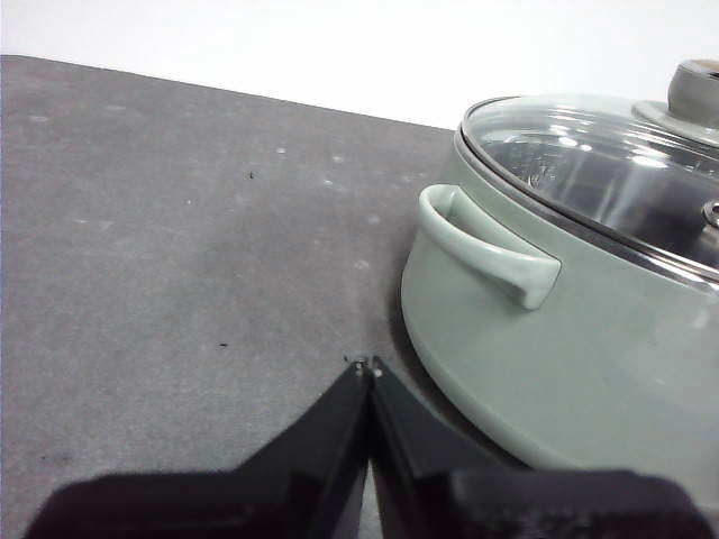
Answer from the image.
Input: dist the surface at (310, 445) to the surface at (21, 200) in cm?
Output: 39.9 cm
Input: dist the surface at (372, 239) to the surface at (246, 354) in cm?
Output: 18.0 cm
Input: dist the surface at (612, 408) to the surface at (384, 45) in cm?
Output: 64.1 cm
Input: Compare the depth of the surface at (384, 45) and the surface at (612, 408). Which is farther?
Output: The surface at (384, 45)
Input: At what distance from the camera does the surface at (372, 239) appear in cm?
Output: 44.5 cm
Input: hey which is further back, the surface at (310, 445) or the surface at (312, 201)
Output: The surface at (312, 201)
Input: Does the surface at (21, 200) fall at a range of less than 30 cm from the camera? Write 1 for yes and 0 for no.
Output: 0
